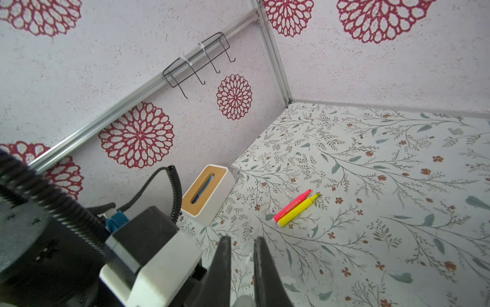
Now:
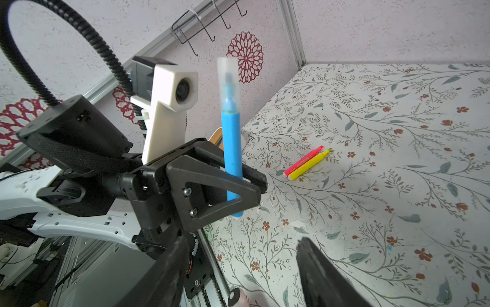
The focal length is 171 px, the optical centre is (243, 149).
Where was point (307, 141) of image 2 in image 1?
[296, 182]
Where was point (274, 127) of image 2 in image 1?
[263, 165]
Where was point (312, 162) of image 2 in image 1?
[301, 207]
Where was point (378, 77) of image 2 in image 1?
[359, 120]
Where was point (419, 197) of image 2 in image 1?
[408, 252]
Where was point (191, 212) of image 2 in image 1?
moved
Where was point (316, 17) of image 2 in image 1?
[299, 63]
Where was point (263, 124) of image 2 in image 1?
[252, 161]
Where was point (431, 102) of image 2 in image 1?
[409, 149]
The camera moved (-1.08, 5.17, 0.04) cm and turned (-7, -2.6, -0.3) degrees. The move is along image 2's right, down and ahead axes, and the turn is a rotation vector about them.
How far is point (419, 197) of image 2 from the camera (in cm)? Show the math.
In image 1: (408, 252)
Lens distortion: small, but non-square pixels can throw off triangulation
Depth ≈ 29.1 cm
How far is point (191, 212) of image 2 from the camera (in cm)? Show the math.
In image 1: it moved, so can't triangulate
Depth ≈ 15.3 cm
